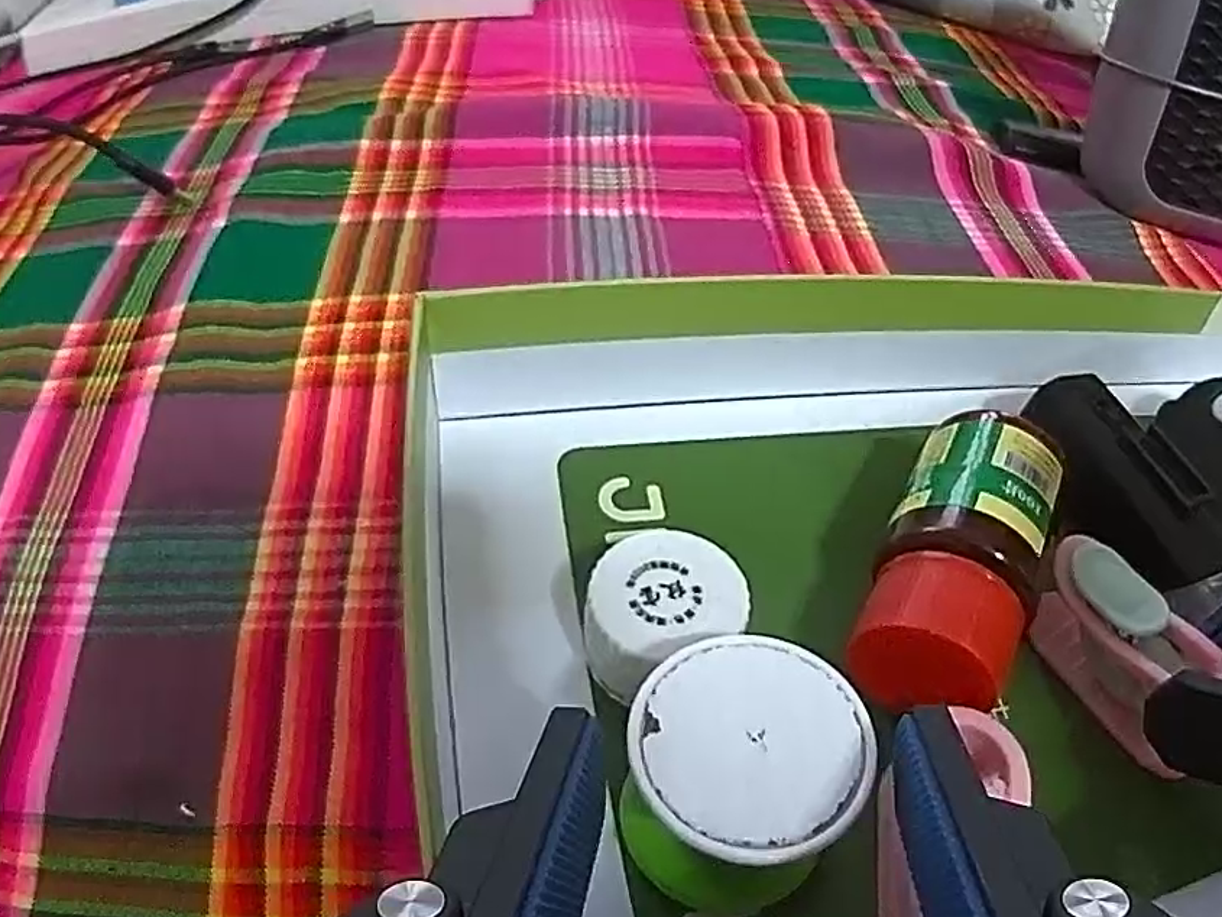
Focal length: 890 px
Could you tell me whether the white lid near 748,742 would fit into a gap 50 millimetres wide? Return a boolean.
true

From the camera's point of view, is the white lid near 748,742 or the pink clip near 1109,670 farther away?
pink clip

